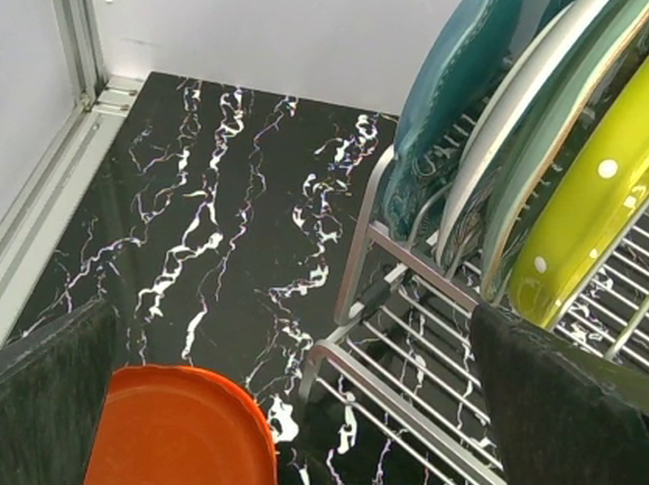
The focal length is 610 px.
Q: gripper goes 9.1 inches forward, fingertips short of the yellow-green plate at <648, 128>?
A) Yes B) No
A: B
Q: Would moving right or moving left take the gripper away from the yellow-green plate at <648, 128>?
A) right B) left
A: B
